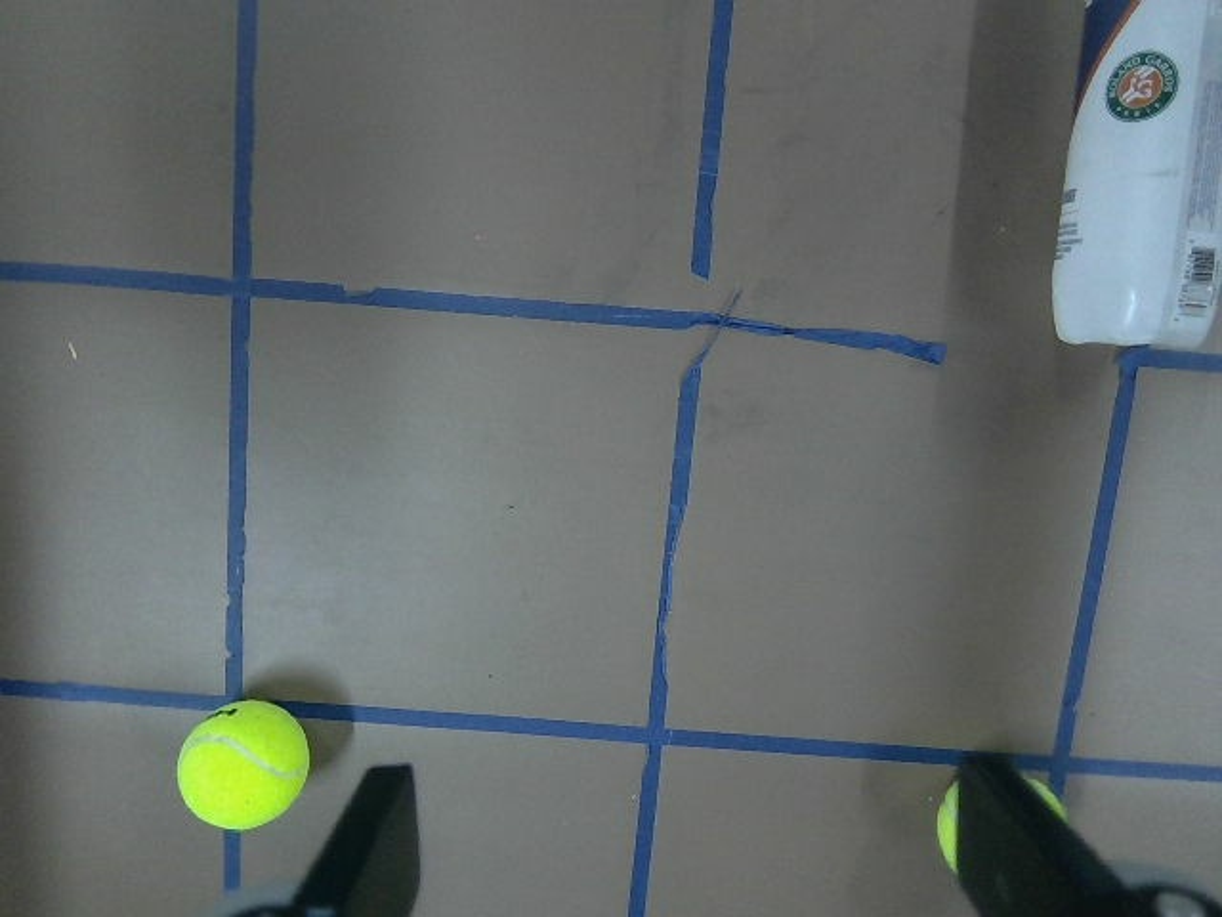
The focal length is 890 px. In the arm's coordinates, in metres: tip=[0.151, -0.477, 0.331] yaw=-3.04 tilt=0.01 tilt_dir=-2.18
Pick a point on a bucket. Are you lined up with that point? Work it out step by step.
Bucket: pixel (1146, 190)
Spot straight below the gripper: (637, 509)
Error right in the image ≈ 0.232 m
Error up in the image ≈ 0.152 m
Image right, in the arm's axes = (cos(yaw), sin(yaw)) = (cos(-3.04), sin(-3.04)) = (-0.995, -0.101)
Image up, in the arm's axes = (-sin(yaw), cos(yaw)) = (0.101, -0.995)
Move = error right · image right + error up · image up = 0.232 · (-0.995, -0.101) + 0.152 · (0.101, -0.995) = (-0.215, -0.175) m
New position = tip + move = (0.151, -0.477) + (-0.215, -0.175) = (-0.064, -0.652) m
Distance to move = √((-0.215)² + (-0.175)²) = 0.277 m
Lined up (within 0.02 m)? 0.277 ≥ 0.02, so no
